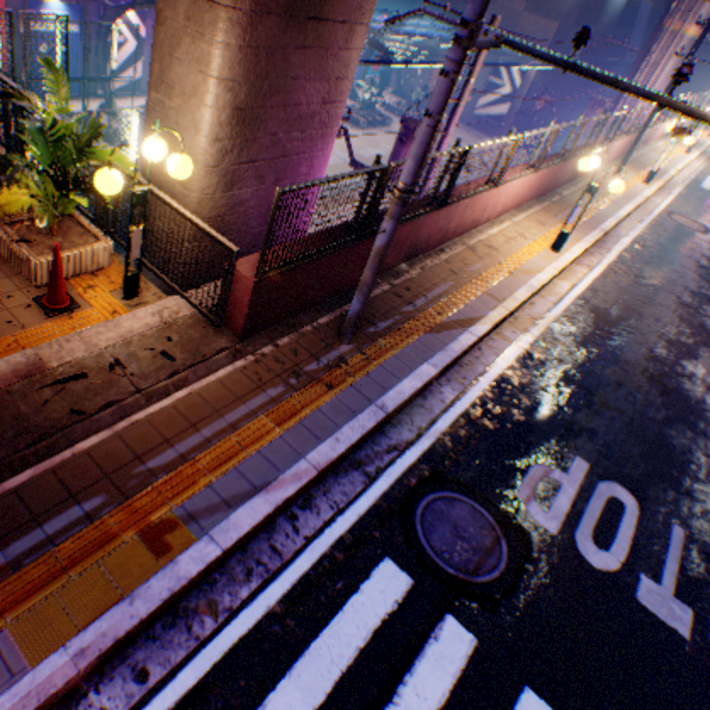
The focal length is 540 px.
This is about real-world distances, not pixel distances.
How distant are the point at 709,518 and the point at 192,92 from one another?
868 centimetres

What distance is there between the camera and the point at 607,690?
552 cm

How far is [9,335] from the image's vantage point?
564 cm

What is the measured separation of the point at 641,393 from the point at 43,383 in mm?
9061

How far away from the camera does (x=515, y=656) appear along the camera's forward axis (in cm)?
544

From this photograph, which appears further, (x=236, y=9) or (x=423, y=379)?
(x=423, y=379)

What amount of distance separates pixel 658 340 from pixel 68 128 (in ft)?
36.4

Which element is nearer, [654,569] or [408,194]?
[408,194]

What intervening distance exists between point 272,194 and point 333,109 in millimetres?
1660

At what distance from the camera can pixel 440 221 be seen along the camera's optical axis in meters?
10.3

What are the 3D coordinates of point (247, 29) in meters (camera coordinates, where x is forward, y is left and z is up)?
(6.05, 1.29, 3.89)

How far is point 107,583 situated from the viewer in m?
4.41

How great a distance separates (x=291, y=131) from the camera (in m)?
7.82

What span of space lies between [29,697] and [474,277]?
906cm

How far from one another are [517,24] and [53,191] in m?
44.5

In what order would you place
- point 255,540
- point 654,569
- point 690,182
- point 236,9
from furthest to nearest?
point 690,182 > point 654,569 > point 236,9 > point 255,540

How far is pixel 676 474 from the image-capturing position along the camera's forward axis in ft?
27.3

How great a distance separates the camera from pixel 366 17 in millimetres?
7617

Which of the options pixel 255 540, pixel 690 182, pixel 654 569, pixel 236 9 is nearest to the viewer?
pixel 255 540

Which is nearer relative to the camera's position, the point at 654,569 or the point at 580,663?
the point at 580,663

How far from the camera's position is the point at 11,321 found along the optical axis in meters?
5.80

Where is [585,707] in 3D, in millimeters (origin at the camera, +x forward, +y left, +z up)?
(5322, -1986, -3065)

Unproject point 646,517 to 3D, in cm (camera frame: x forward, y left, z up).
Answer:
(744, -361, -199)
